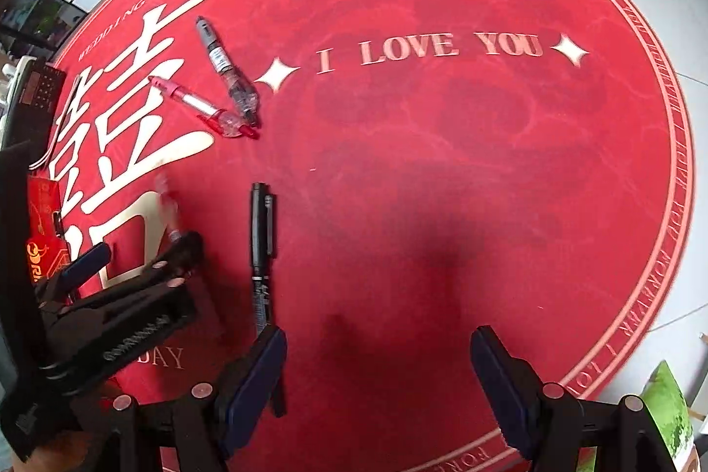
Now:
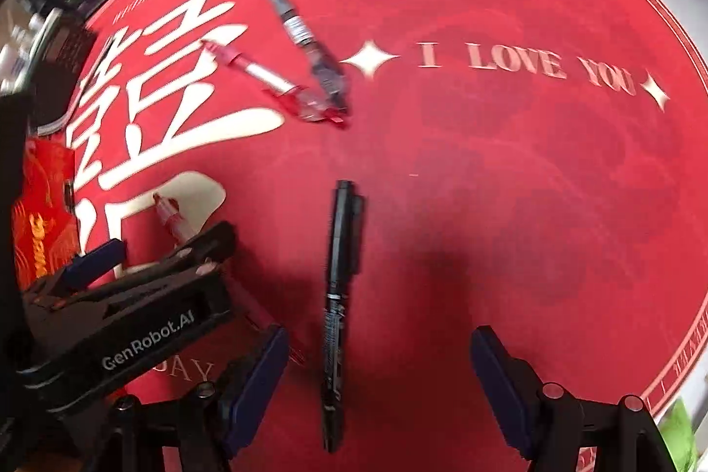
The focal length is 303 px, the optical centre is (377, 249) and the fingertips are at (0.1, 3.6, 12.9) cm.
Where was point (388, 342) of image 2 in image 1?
[308, 314]
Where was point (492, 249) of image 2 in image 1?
[384, 224]
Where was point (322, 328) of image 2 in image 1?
[253, 306]
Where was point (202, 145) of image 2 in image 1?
[157, 168]
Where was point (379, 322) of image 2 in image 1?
[299, 297]
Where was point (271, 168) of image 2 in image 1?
[207, 180]
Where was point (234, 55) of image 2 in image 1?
[173, 88]
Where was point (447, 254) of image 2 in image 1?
[344, 233]
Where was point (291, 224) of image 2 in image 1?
[225, 225]
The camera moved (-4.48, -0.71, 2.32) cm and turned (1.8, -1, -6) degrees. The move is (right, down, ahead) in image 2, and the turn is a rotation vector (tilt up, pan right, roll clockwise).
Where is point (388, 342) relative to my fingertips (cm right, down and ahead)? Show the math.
Match in image 1: (308, 314)
Lens distortion: small
Corrected for the turn = (308, 314) rotated by (-1.8, 1, 6) degrees = (306, 316)
Disparity in x = 306 - 388 = -82 px
Pixels from centre = 306 - 377 = -71 px
Depth = (focal length × move right - pixels from centre × move ahead) / disparity = (303 × (-4.48) - (-71) × 2.32) / (-82) = (-1357.44 - (-164.72)) / (-82) = -1192.72 / (-82) = 14.5 cm
Right of the camera = (x - centre x) × depth / focal length = (388 - 377) × 14.5 / 303 = 0.5 cm
Down from the camera = (y - centre y) × depth / focal length = (342 - 249) × 14.5 / 303 = 4.5 cm
From the fingertips = (right, down, depth) - fingertips = (0.5, 4.5, 14.5) - (0.1, 3.6, 12.9) = (0.4, 0.9, 1.6) cm
Between the fingers? maybe
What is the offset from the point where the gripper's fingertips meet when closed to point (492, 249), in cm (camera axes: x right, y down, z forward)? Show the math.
Match in image 1: (384, 224)
Lens distortion: small
Corrected for the turn = (384, 224) rotated by (-1.8, 1, 6) degrees = (391, 235)
Disparity in x = 391 - 492 = -101 px
Pixels from centre = 391 - 377 = 14 px
Depth = (focal length × move right - pixels from centre × move ahead) / disparity = (303 × (-4.48) - 14 × 2.32) / (-101) = (-1357.44 - 32.48) / (-101) = -1389.92 / (-101) = 13.8 cm
Right of the camera ≈ 5.5 cm
Down from the camera ≈ 0.0 cm
From the fingertips = (right, down, depth) - fingertips = (5.5, 0.0, 13.8) - (0.1, 3.6, 12.9) = (5.4, -3.6, 0.9) cm
Between the fingers? no
